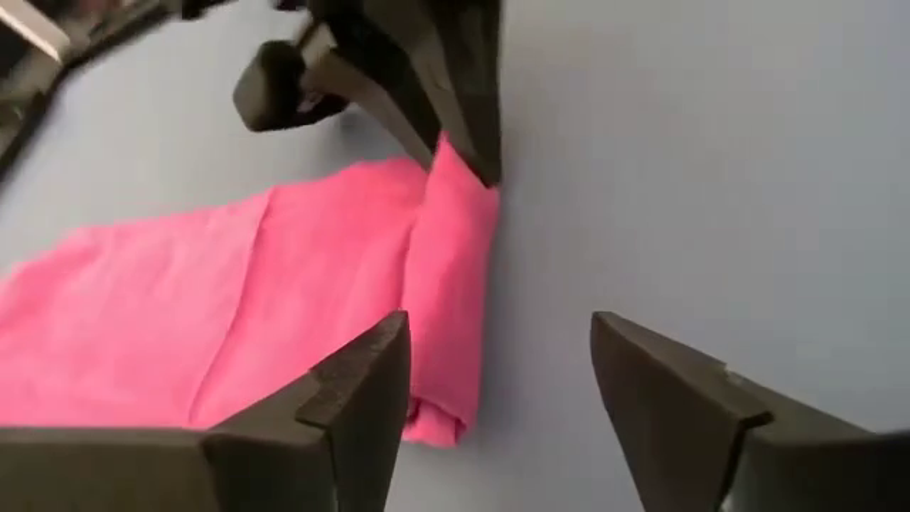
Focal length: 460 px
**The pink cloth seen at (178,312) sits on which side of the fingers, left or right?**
left

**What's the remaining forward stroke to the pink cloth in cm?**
11.7

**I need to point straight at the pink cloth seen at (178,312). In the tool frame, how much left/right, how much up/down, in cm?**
15.6 to the left and 5.1 down

